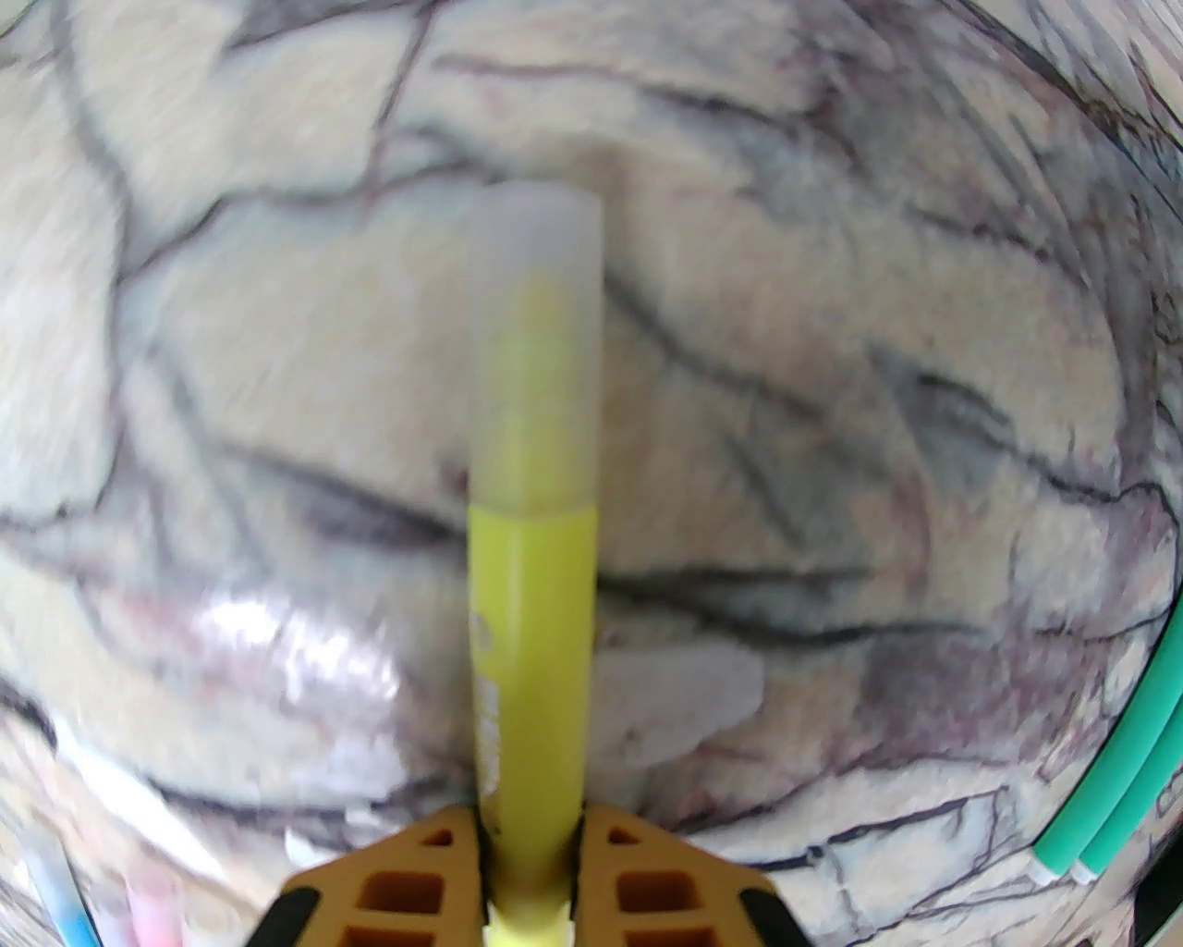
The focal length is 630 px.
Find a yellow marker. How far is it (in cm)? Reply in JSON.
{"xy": [536, 235], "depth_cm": 6.6}
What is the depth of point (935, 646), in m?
0.085
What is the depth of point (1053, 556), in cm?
8.1
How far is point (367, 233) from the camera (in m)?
0.076
